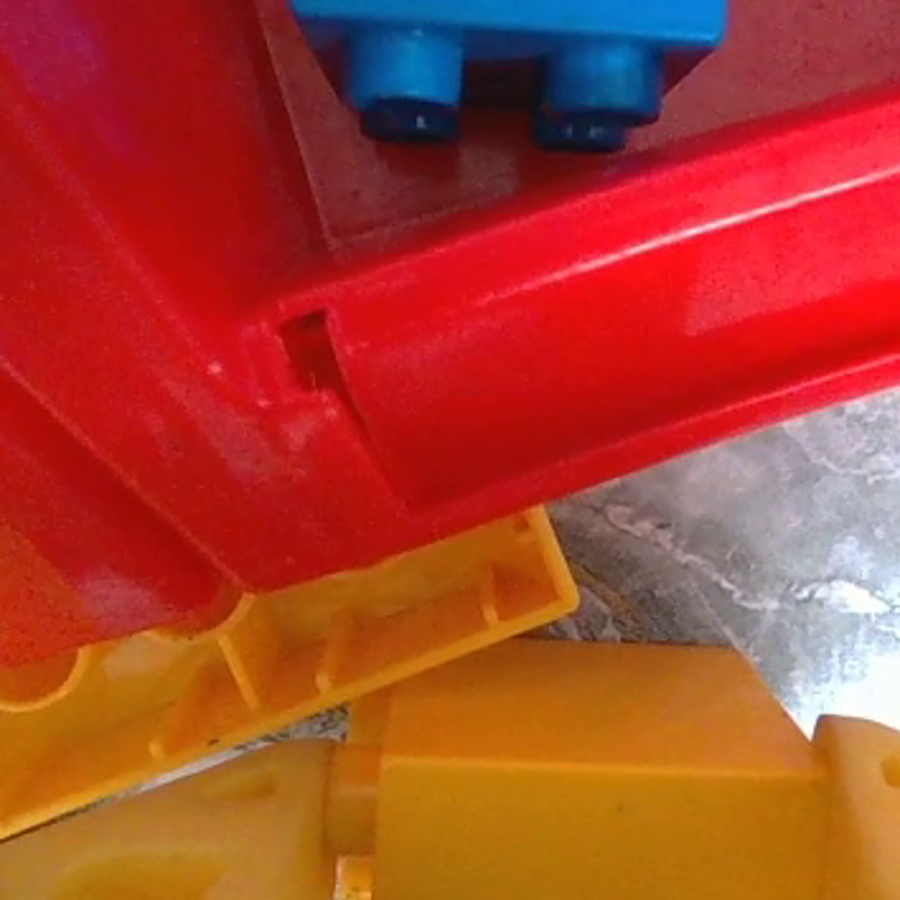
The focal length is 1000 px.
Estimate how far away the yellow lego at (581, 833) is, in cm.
8.0
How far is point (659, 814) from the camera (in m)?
0.079
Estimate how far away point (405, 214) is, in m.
0.103
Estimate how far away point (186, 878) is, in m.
0.068
